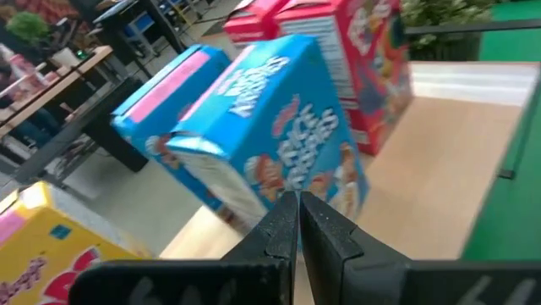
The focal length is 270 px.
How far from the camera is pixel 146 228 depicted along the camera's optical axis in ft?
5.793

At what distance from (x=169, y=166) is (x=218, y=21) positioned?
424.7 centimetres

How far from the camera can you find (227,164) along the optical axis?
0.097 meters

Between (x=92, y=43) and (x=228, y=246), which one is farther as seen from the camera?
(x=92, y=43)

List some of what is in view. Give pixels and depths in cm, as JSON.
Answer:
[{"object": "wooden shelf", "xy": [431, 169], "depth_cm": 18.6}, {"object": "yellow box", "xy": [42, 254], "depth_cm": 13.0}]

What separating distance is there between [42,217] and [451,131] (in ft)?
0.830

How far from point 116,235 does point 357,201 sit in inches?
6.06

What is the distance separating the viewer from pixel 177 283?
0.036 metres

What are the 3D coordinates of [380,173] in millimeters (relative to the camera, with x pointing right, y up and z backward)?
(80, -13, -202)

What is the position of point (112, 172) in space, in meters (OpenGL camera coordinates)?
(-1.471, -0.156, -2.489)

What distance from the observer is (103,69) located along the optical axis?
8.393ft

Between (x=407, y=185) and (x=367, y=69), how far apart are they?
3.24 inches

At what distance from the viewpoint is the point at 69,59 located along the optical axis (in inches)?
85.36

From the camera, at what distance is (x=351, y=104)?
7.13 inches

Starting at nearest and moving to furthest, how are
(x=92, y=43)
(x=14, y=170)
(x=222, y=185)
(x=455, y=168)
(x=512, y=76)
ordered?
(x=222, y=185) → (x=455, y=168) → (x=512, y=76) → (x=14, y=170) → (x=92, y=43)

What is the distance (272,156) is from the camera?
4.39 inches

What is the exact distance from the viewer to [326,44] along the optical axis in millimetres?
155

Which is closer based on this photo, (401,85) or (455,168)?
(455,168)
